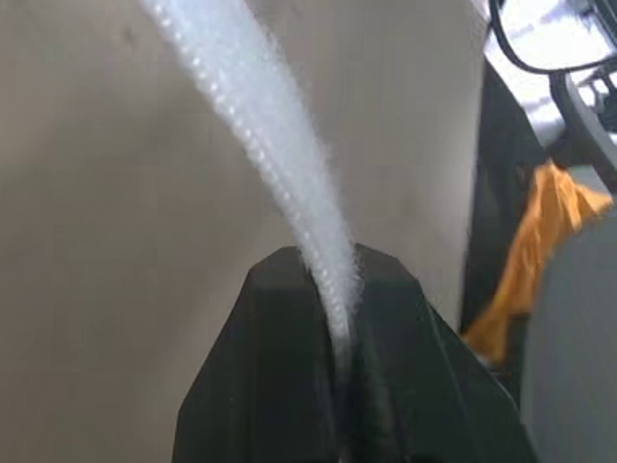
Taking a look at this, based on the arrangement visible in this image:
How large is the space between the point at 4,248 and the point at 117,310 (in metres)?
0.019

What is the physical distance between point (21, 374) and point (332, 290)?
0.044 meters

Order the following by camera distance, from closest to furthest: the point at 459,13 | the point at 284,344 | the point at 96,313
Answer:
the point at 284,344 < the point at 96,313 < the point at 459,13

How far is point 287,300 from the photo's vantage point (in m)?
0.074

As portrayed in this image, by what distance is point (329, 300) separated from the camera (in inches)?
2.85

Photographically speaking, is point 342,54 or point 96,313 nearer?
point 96,313

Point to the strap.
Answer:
(211, 67)

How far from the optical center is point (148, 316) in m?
0.100

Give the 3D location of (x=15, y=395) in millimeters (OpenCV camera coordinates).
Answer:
(-39, 22, 81)

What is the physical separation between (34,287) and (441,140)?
0.142 metres

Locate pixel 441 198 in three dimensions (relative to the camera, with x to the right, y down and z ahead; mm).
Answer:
(39, -10, 191)

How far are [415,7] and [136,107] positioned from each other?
0.450 ft

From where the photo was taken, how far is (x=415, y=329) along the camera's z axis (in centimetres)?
7.0

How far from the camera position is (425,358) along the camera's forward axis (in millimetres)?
67

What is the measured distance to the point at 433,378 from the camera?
0.214 feet

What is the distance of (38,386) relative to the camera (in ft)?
0.274

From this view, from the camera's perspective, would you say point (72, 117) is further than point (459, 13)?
No

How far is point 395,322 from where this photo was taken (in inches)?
2.77
